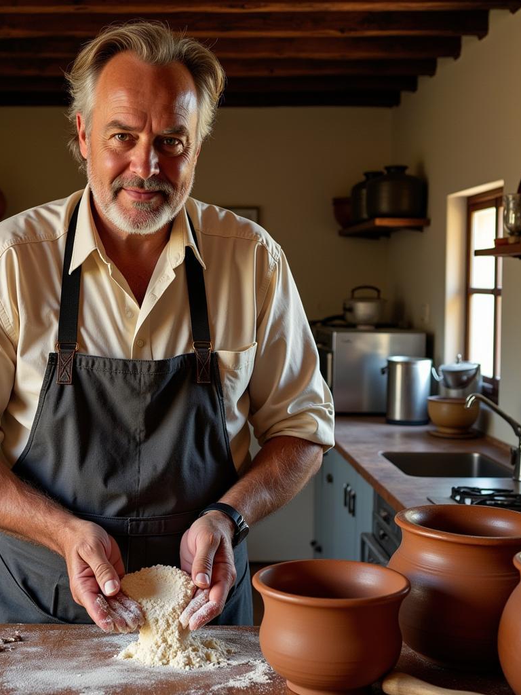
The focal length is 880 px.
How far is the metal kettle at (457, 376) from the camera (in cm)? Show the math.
Edges: (433, 376), (481, 376)
Actual span ≈ 21.1 cm
Span in pixels = 481 - 433 = 48 px
Depth = focal length × actual span / span in pixels = 880 × 21.1 / 48 = 386.8 cm
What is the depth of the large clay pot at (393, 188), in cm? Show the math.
Edges: (365, 192), (428, 192)
Actual span ≈ 32.6 cm
Span in pixels = 428 - 365 = 63 px
Depth = focal length × actual span / span in pixels = 880 × 32.6 / 63 = 455.4 cm
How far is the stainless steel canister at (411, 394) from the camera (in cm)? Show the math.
Edges: (408, 356), (408, 424)
Actual span ≈ 32.8 cm
Span in pixels = 424 - 356 = 68 px
Depth = focal length × actual span / span in pixels = 880 × 32.8 / 68 = 424.5 cm
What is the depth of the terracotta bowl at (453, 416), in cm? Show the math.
Edges: (427, 411), (480, 411)
Actual span ≈ 22.8 cm
Span in pixels = 480 - 427 = 53 px
Depth = focal length × actual span / span in pixels = 880 × 22.8 / 53 = 378.6 cm
